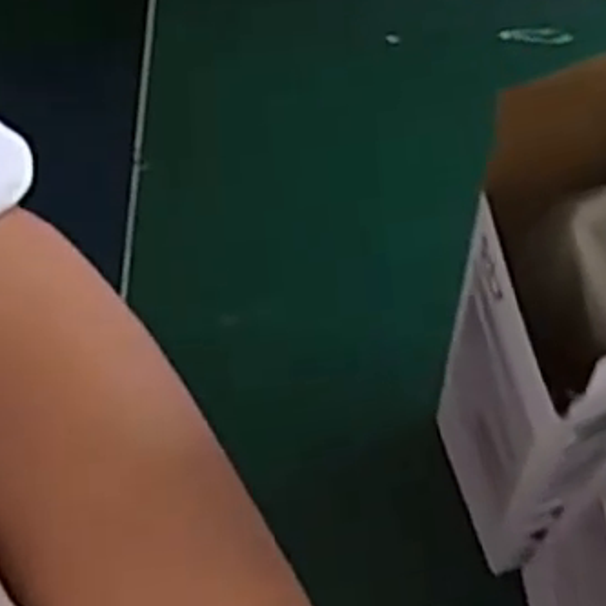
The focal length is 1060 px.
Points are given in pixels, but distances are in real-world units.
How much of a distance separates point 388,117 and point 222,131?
0.322ft

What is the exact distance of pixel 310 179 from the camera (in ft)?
2.077

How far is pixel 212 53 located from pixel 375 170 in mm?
115

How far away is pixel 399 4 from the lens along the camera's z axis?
21.19 inches

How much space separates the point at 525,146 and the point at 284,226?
0.406 m

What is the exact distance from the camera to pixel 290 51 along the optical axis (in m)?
0.581

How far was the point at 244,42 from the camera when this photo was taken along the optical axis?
0.584 metres

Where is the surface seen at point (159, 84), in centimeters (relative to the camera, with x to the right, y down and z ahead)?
(-8.2, -12.5, 61.5)

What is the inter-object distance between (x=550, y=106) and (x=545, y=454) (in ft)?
0.287

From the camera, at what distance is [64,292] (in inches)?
13.38

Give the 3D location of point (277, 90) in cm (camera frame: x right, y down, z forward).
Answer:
(-1.5, -12.1, 60.1)

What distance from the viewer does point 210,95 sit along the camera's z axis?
24.04 inches

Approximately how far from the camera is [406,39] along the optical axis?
55.8 centimetres

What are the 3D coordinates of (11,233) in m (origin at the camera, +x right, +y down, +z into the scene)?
(-0.090, -0.023, 0.350)

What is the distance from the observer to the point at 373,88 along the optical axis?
0.587m

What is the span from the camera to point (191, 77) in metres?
0.600

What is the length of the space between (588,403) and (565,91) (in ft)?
0.245

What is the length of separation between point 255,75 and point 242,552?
0.379 metres
